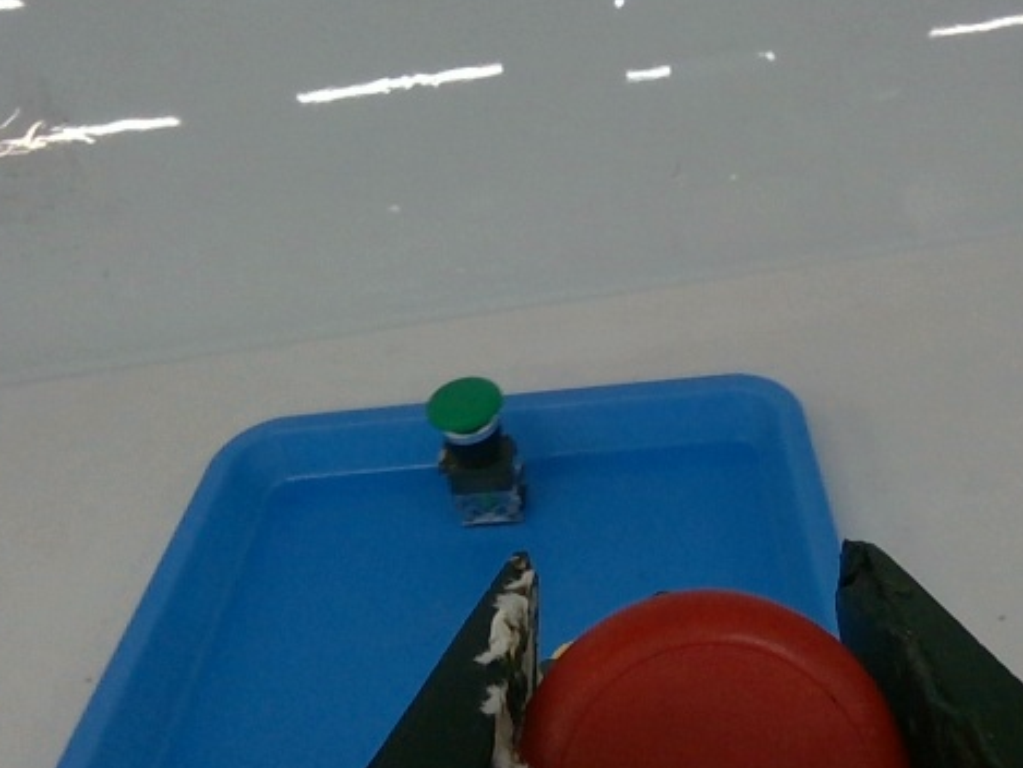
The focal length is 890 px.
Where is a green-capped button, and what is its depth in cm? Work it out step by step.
Location: (467, 402)
Opposite edges: (428, 405), (500, 405)
Size in pixels = 500 - 428 = 72 px
Actual size ≈ 3.5 cm
Depth = focal length · actual size / size in pixels = 890 · 3.5 / 72 = 43.3 cm
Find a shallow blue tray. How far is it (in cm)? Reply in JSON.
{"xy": [321, 572], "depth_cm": 44.7}
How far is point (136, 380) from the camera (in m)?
0.618
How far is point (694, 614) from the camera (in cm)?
8.2
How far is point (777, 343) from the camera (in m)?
0.561
